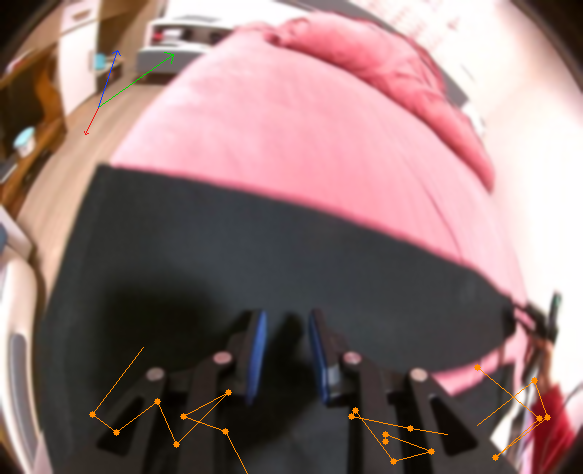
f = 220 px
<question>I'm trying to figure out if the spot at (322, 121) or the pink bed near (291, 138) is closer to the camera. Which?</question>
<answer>the pink bed near (291, 138)</answer>
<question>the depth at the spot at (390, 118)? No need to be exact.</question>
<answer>529 mm</answer>
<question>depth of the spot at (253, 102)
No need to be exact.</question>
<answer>282 mm</answer>
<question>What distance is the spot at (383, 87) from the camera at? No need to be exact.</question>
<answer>696 mm</answer>
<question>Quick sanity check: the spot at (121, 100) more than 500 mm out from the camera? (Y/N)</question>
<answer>Y</answer>
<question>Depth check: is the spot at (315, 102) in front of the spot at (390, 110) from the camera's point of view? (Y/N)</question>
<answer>Y</answer>
